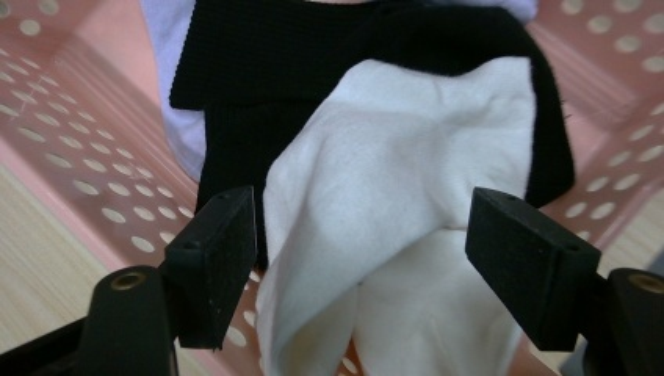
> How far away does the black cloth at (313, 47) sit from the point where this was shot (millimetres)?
168
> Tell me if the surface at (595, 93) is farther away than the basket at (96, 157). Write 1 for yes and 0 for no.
1
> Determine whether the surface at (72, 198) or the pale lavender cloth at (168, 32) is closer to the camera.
surface at (72, 198)
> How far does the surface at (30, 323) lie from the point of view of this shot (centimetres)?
19.2
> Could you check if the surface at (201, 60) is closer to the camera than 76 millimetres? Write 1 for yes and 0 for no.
0
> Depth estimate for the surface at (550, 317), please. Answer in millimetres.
68
